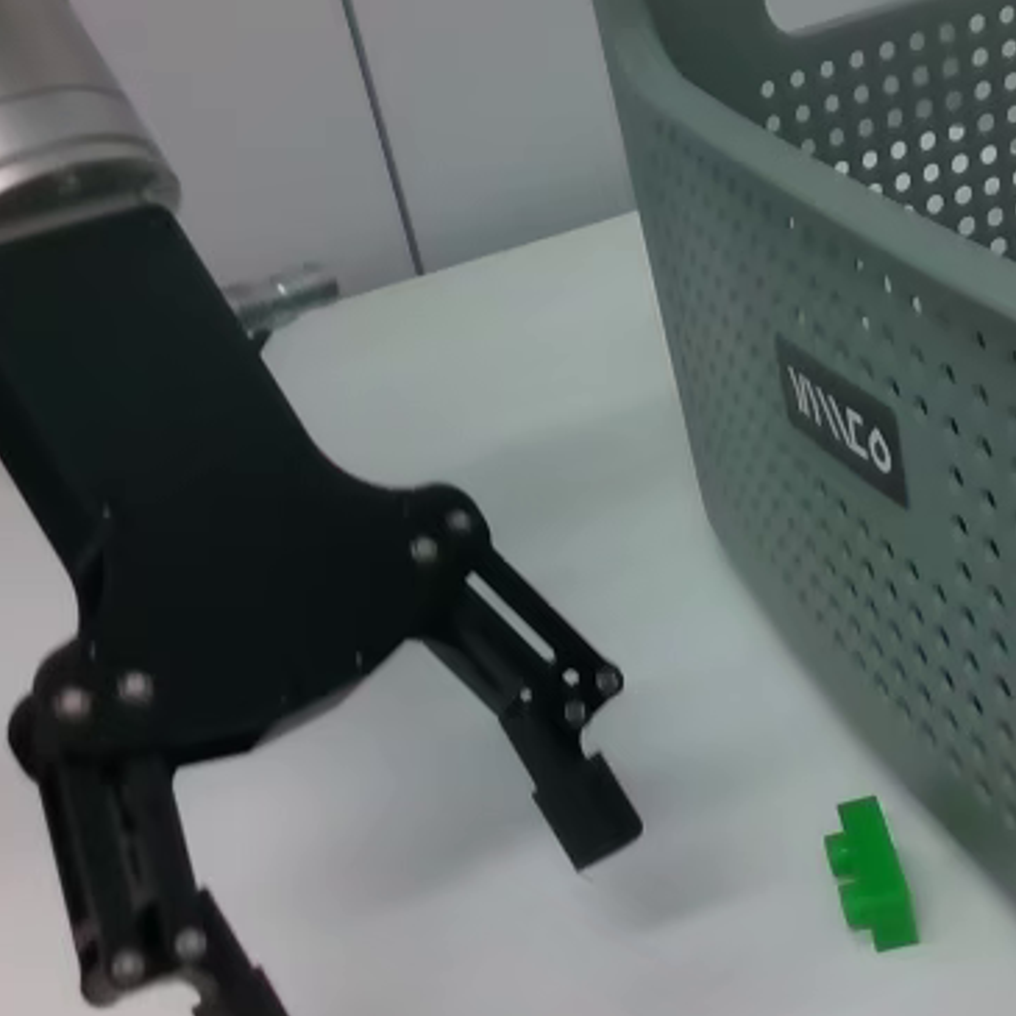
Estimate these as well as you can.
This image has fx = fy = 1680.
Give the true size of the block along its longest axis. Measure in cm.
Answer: Somewhere around 3.3 centimetres.
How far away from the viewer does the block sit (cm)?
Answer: It's roughly 35.4 centimetres from the lens.
